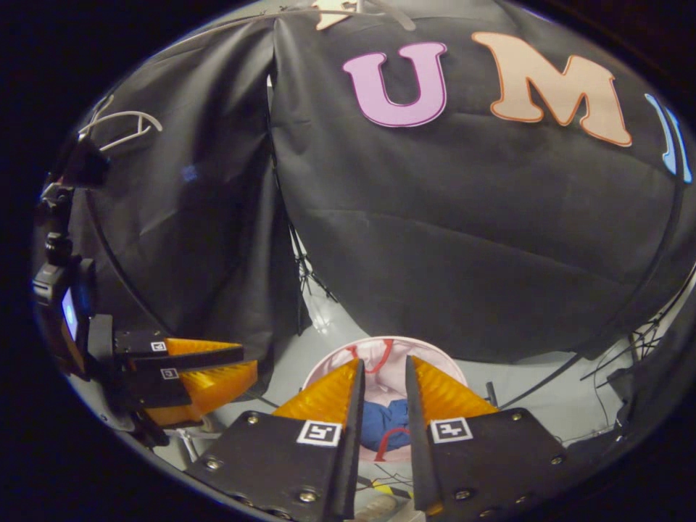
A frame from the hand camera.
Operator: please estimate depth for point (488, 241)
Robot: 50.4 cm
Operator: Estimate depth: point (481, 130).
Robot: 36.4 cm
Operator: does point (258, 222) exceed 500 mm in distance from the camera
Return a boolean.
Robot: true
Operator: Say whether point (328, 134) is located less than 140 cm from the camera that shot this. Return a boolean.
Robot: true
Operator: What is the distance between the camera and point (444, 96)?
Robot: 35.7 cm
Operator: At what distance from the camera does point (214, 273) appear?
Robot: 72.9 cm
